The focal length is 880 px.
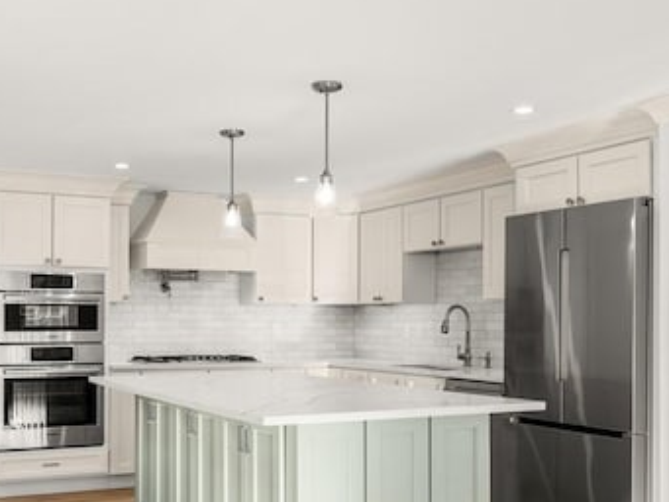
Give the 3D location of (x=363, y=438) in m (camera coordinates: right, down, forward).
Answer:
(0.12, 0.76, 3.59)

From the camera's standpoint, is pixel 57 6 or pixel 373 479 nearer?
pixel 57 6

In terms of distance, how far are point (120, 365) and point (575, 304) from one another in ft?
11.3

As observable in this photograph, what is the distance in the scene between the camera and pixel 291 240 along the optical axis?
7.48 meters

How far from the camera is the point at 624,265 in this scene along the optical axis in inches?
180

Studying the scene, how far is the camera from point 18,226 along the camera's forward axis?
243 inches

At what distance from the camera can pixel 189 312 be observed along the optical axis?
737 centimetres

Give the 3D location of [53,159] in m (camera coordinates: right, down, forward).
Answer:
(-1.84, -0.60, 5.70)

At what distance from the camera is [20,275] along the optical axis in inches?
244

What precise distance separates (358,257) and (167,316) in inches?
66.1

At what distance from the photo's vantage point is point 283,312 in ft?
25.7

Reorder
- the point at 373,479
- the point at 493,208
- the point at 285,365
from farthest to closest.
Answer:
the point at 285,365 → the point at 493,208 → the point at 373,479

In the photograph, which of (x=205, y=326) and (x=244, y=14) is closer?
(x=244, y=14)

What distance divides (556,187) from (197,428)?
95.3 inches

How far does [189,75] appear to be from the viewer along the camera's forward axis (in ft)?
12.6

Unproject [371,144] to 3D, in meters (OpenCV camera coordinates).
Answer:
(0.21, -0.63, 5.31)

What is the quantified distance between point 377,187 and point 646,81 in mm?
3107

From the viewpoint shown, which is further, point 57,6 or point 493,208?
point 493,208

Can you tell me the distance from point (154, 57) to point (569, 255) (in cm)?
250

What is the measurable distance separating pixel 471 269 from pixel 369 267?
0.97m

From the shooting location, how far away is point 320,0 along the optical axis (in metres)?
3.00

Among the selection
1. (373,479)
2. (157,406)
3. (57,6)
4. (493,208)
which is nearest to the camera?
(57,6)

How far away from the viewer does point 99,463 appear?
6.37m
